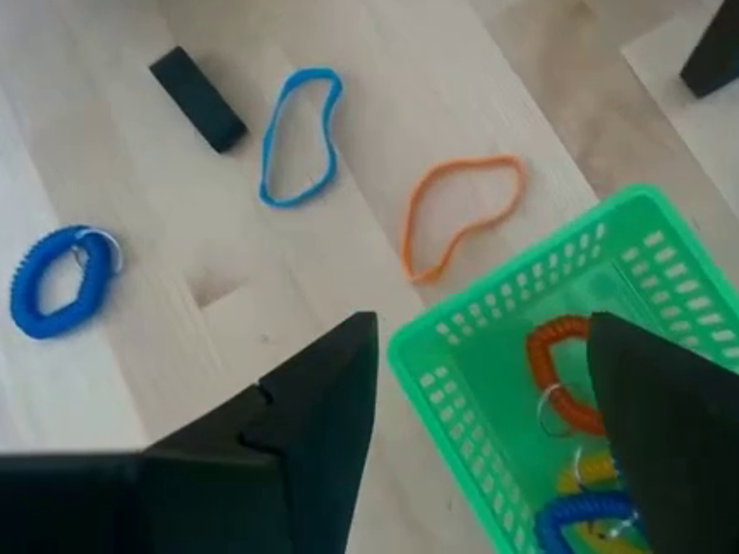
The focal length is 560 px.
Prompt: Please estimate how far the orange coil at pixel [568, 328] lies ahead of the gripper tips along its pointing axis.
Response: Around 115 millimetres.

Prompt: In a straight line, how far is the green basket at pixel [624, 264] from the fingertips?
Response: Around 149 millimetres.

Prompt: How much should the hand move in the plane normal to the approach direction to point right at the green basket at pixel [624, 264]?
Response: Right 70 millimetres / down 38 millimetres.

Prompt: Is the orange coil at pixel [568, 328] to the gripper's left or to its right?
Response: Right.

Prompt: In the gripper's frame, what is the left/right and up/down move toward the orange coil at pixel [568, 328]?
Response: Right 45 millimetres / down 62 millimetres.

